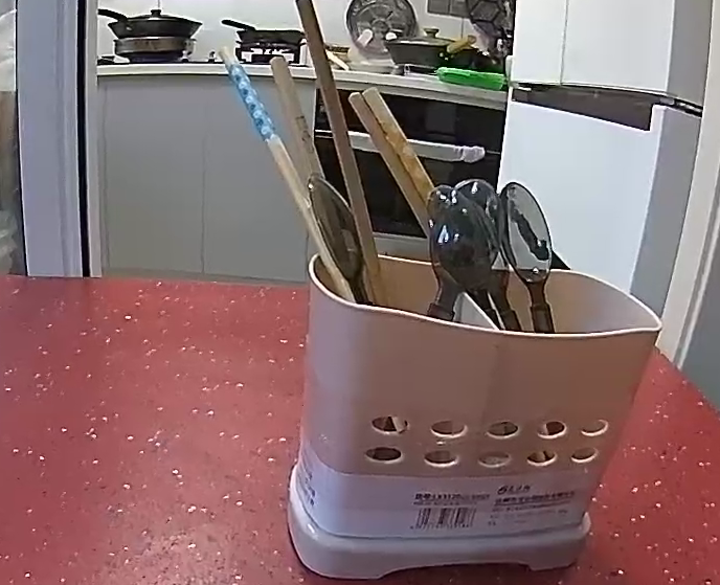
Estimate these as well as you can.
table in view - Yes
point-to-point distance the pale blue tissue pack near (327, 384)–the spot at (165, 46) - Not in the image
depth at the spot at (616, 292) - 317 mm
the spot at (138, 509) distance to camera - 306 mm
